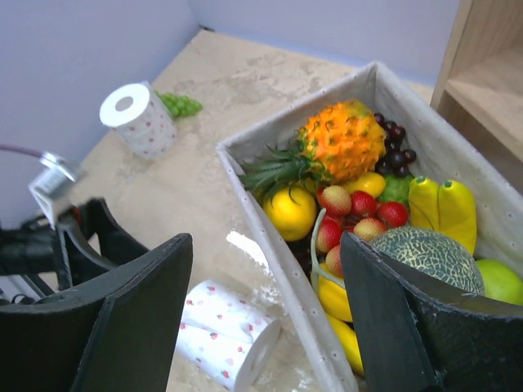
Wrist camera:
Of the two, the bare white roll at (133, 110) and the cream-wrapped paper towel roll at (227, 336), the farther is the bare white roll.
In reality, the bare white roll at (133, 110) is 0.10 meters wide.
